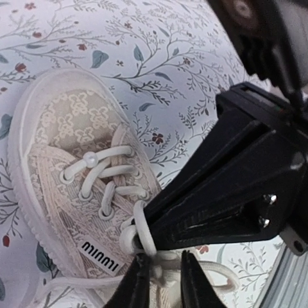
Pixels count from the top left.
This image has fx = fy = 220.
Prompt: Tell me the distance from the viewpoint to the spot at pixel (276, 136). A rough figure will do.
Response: approx. 0.08 m

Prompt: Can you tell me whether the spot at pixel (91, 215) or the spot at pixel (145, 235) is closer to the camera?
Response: the spot at pixel (145, 235)

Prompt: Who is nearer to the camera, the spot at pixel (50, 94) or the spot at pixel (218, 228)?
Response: the spot at pixel (218, 228)

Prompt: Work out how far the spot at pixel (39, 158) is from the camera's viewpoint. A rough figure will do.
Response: approx. 0.12 m

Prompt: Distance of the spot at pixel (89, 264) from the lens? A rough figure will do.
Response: approx. 0.10 m

